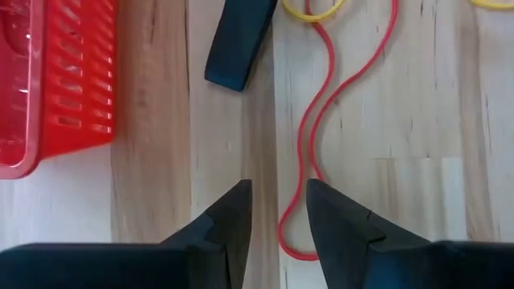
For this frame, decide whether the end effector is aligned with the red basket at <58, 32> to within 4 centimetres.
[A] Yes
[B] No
[B] No
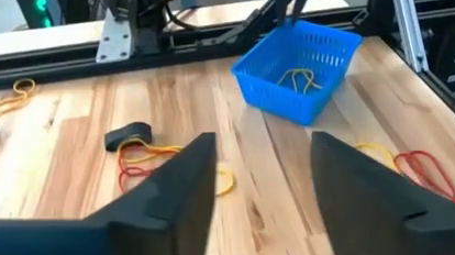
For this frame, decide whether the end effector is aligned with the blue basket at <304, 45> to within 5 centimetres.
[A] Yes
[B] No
[B] No
